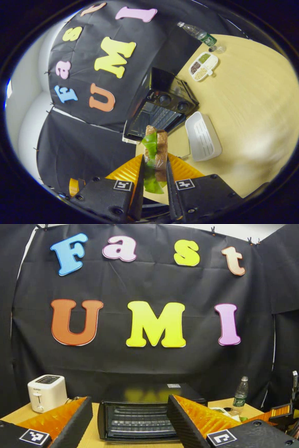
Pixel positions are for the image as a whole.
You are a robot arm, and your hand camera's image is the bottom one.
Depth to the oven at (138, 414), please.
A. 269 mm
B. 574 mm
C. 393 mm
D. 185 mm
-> B. 574 mm
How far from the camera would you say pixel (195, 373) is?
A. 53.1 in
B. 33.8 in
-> B. 33.8 in
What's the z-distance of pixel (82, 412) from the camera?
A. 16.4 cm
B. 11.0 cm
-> B. 11.0 cm
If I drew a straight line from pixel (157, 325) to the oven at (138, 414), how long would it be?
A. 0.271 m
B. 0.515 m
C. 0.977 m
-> B. 0.515 m
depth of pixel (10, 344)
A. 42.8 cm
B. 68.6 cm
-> B. 68.6 cm
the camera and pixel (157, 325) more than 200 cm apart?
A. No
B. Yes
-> A. No
